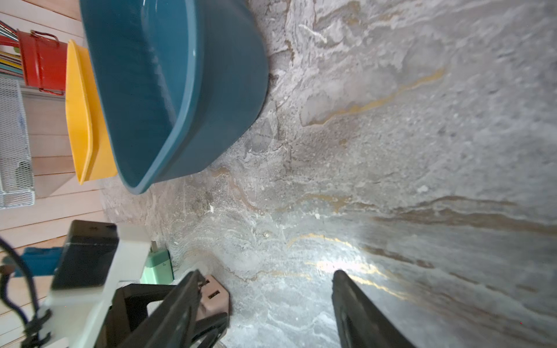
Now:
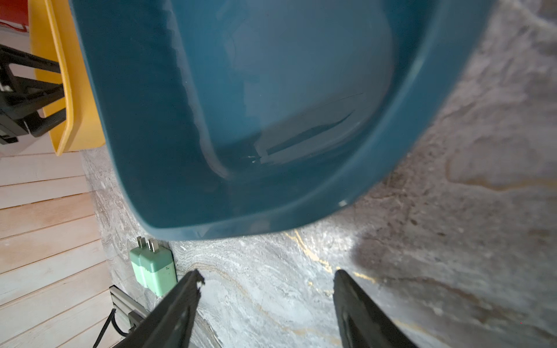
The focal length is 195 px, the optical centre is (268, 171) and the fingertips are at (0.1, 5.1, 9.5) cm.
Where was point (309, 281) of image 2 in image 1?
[253, 229]
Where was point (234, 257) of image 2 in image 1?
[209, 233]
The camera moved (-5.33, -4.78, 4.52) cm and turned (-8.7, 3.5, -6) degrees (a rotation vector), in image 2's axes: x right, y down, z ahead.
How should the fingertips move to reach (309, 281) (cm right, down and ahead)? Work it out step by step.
In image 1: (253, 229)
Lens distortion: small
Without the rotation = (253, 229) rotated by (8.7, -3.5, 6) degrees = (237, 196)
Parallax in y = 196 - 281 = -85 px
Pixels from centre = 196 - 171 = 25 px
Depth = (focal length × move down - pixels from centre × move ahead) / parallax = (195 × (-4.78) - 25 × 4.52) / (-85) = (-932.1 - 113) / (-85) = -1045.1 / (-85) = 12.3 cm
Right of the camera ≈ 2.6 cm
Down from the camera ≈ 6.5 cm
From the fingertips = (right, down, depth) - fingertips = (2.6, 6.5, 12.3) - (0.1, 5.1, 9.5) = (2.5, 1.4, 2.8) cm
Would the fingertips close on that exact spot? no
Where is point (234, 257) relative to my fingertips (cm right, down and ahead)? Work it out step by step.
In image 1: (209, 233)
Lens distortion: small
Without the rotation = (209, 233) rotated by (8.7, -3.5, 6) degrees = (193, 196)
Parallax in y = 196 - 257 = -61 px
Pixels from centre = 196 - 171 = 25 px
Depth = (focal length × move down - pixels from centre × move ahead) / parallax = (195 × (-4.78) - 25 × 4.52) / (-61) = (-932.1 - 113) / (-61) = -1045.1 / (-61) = 17.1 cm
Right of the camera ≈ -3.0 cm
Down from the camera ≈ 7.0 cm
From the fingertips = (right, down, depth) - fingertips = (-3.0, 7.0, 17.1) - (0.1, 5.1, 9.5) = (-3.1, 1.9, 7.6) cm
Would the fingertips close on that exact spot? no
